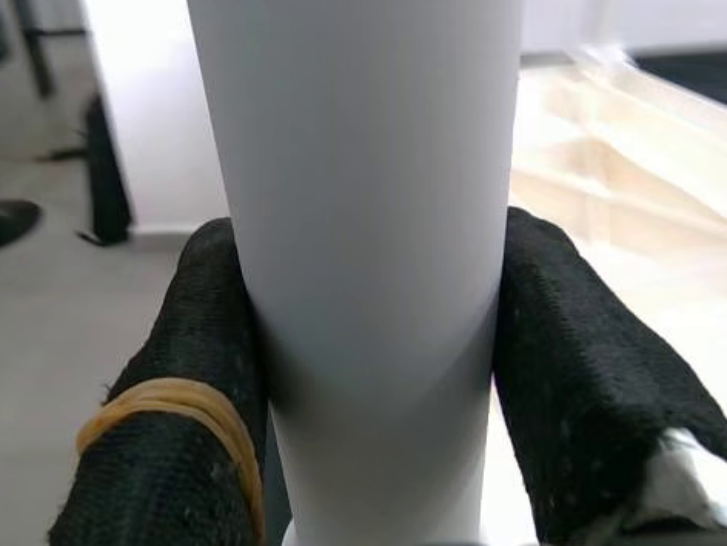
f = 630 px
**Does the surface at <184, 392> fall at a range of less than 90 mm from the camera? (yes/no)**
yes

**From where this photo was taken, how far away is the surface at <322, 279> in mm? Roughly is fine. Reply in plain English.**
From where the picture was taken, the surface at <322, 279> is about 69 mm away.

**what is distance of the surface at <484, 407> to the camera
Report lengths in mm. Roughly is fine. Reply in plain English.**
The surface at <484, 407> has a depth from the camera of 90 mm.

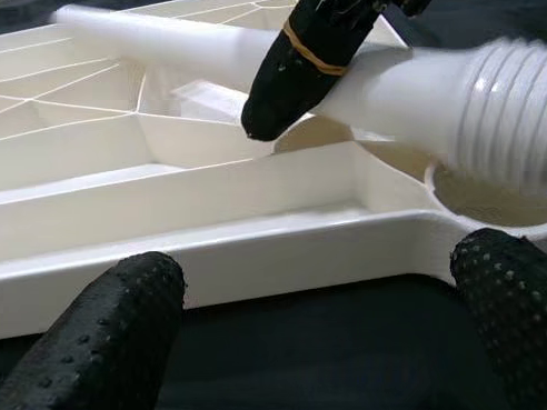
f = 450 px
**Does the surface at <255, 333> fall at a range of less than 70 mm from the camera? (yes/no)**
no

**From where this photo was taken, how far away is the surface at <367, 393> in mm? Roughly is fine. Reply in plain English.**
From where the picture was taken, the surface at <367, 393> is about 140 mm away.

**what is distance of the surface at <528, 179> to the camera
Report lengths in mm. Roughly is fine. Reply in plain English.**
The surface at <528, 179> has a depth from the camera of 129 mm.

